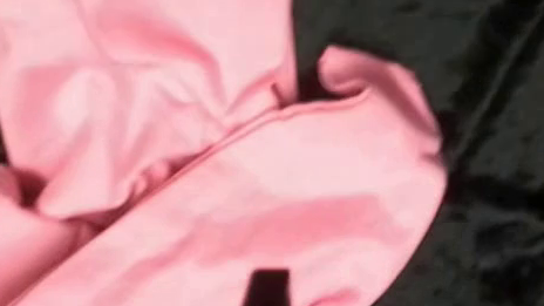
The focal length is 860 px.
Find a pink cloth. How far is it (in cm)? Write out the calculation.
Pixel: (184, 179)
Opposite edges: (3, 137), (377, 297)
Size in pixels = sqrt((377 - 3)**2 + (297 - 137)**2) = 407 px
Actual size ~ 17.6 cm
Distance = focal length * actual size / size in pixels = 860 * 17.6 / 407 = 37.2 cm
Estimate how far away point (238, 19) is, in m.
0.34
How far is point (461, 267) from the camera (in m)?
0.44
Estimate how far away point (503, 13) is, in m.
0.34
